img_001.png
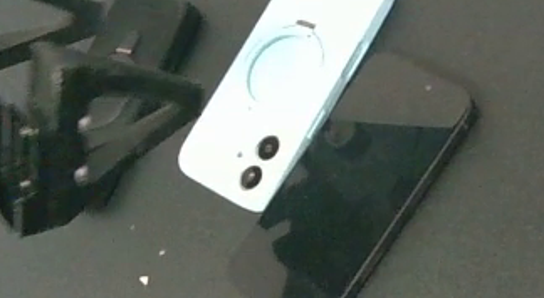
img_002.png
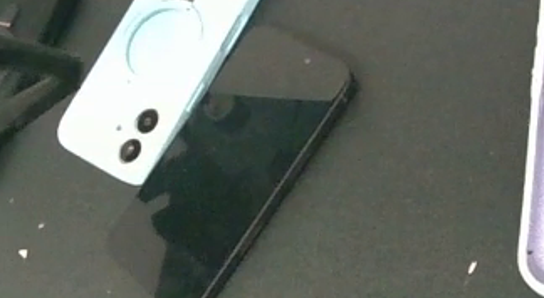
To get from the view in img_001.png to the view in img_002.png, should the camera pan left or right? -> right
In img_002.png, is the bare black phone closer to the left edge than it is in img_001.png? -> yes
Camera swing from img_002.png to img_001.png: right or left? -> left
